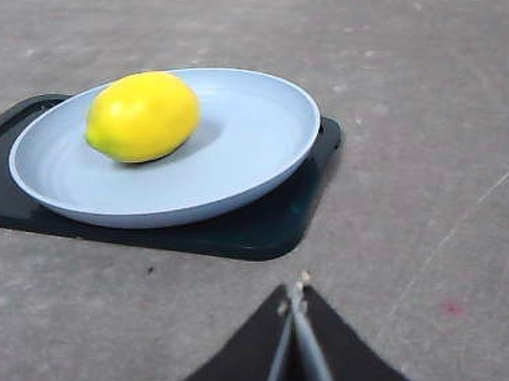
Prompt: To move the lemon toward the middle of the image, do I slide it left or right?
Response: right

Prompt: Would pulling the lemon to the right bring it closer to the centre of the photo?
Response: yes

